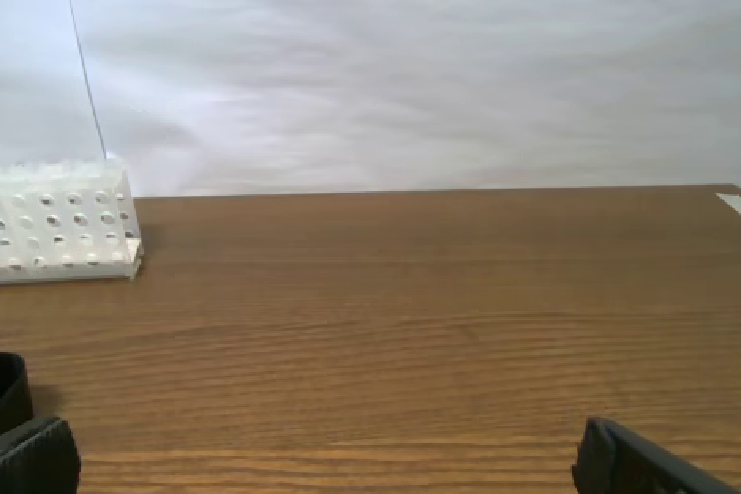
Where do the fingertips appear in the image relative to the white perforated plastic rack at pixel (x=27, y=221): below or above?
Below.

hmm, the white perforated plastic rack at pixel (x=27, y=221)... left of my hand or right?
Left.

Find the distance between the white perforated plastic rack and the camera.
Around 0.427 meters.

